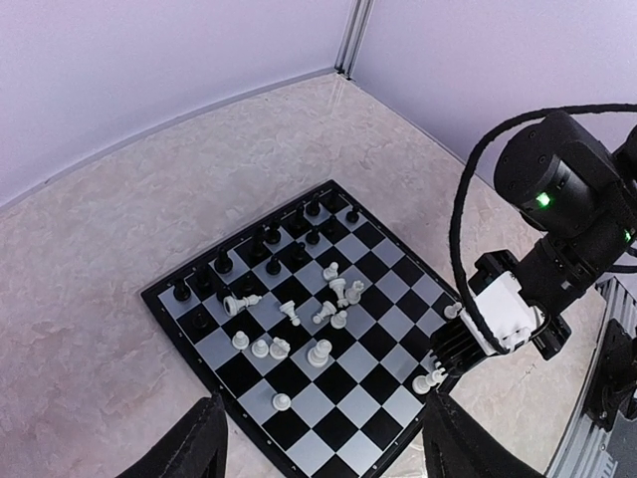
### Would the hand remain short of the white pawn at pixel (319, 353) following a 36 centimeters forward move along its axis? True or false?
False

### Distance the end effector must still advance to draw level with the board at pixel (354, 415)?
Around 13.2 centimeters

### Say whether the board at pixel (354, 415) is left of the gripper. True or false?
False

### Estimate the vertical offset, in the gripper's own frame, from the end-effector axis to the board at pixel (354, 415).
Down 18.8 centimeters

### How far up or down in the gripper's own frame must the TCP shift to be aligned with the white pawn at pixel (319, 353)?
Down 13.6 centimeters

